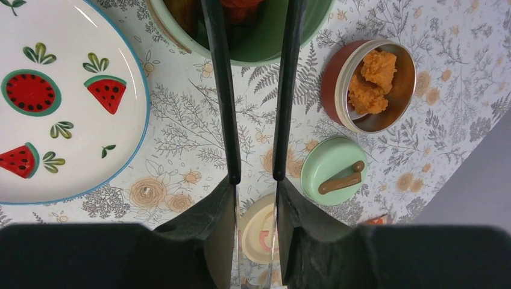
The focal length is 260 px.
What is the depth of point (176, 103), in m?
0.288
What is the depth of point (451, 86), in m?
0.441
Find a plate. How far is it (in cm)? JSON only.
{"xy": [75, 96], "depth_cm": 24.4}
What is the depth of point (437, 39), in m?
0.392
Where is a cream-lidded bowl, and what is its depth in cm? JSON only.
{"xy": [367, 123], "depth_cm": 34.9}
